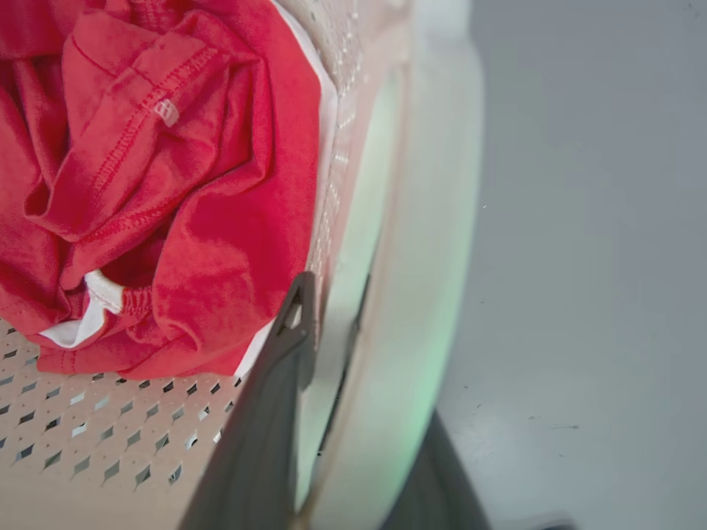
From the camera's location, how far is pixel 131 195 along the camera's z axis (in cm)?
15.5

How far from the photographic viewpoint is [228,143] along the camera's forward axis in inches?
6.22

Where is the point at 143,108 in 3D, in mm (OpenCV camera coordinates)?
(-86, -64, 141)

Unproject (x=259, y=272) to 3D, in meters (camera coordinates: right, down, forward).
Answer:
(-0.044, 0.004, 0.166)

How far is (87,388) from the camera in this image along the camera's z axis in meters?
0.175

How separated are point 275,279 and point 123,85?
10.3cm

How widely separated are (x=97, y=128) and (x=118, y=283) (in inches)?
2.85

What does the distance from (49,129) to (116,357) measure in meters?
0.112

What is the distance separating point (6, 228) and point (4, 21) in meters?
0.090

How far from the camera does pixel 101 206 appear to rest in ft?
0.497

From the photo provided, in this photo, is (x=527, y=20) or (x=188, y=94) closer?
(x=188, y=94)

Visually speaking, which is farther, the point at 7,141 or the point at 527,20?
the point at 527,20

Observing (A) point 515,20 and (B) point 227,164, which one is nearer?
(B) point 227,164

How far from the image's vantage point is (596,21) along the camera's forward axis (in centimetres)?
36.6

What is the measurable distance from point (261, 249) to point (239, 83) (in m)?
0.076

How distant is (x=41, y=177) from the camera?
0.149 metres

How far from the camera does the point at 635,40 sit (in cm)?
36.6

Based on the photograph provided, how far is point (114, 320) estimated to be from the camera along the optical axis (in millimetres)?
166

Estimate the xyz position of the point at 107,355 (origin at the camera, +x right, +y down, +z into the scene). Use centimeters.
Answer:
(-12.6, 4.7, 17.6)

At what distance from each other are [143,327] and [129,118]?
3.81 inches

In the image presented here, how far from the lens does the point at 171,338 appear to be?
0.164 meters
